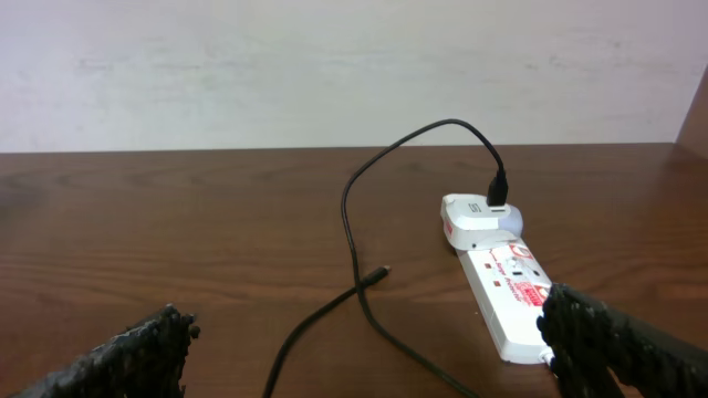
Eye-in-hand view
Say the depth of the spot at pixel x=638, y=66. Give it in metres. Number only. 0.539
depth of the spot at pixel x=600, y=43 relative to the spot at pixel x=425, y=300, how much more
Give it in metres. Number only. 0.205
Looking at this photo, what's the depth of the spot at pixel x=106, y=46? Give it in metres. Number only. 0.535
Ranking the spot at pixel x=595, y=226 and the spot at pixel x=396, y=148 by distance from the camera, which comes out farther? spot at pixel x=396, y=148
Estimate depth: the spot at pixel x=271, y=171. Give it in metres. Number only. 0.539
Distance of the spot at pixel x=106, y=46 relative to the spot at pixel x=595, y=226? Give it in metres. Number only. 0.710
